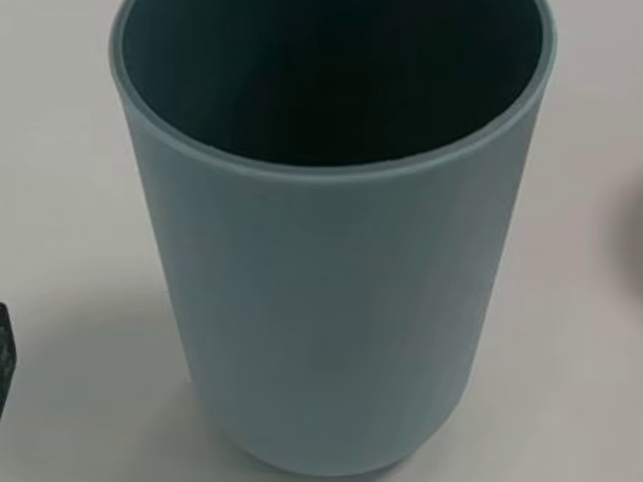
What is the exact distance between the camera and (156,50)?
0.537ft

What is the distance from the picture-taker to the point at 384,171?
0.128 metres

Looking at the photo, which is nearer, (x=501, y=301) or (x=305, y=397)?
(x=305, y=397)

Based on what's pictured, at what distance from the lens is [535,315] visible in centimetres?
24.2

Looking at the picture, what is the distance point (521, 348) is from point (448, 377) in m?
0.054

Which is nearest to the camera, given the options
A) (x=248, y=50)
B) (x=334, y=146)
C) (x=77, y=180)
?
(x=248, y=50)

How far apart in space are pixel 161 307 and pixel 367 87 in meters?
0.087

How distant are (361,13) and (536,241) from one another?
10.2 centimetres

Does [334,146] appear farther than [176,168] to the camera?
Yes

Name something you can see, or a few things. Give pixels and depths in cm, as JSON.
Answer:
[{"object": "cup", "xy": [338, 206], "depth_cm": 13.2}]

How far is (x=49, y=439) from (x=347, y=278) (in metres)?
0.108

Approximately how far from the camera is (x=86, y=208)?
26.9 centimetres

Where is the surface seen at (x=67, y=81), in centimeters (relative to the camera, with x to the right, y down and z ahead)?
(-8.4, -5.2, 30.8)

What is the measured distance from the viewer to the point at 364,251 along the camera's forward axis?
140 millimetres

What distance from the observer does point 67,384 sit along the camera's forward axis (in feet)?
0.744

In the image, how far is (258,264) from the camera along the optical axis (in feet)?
0.474

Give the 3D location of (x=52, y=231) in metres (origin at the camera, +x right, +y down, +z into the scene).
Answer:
(-0.078, -0.002, 0.263)

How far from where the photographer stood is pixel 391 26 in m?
0.183
